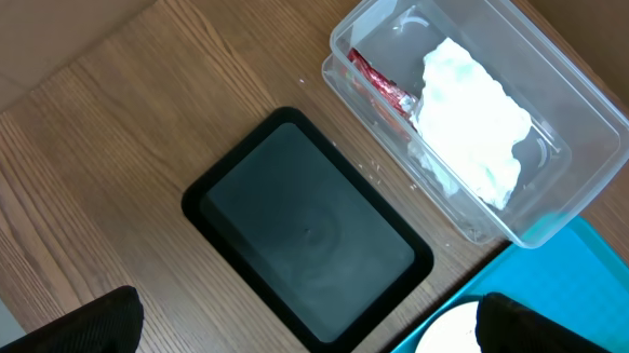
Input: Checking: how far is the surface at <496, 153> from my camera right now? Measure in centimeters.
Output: roughly 45.5 cm
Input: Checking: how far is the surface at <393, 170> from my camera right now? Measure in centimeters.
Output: roughly 46.7 cm
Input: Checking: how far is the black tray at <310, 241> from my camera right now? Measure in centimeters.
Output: roughly 44.8 cm
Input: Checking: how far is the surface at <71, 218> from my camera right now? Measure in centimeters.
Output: roughly 43.9 cm
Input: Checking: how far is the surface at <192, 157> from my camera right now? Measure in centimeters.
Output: roughly 45.6 cm
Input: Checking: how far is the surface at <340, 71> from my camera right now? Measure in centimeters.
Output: roughly 45.1 cm
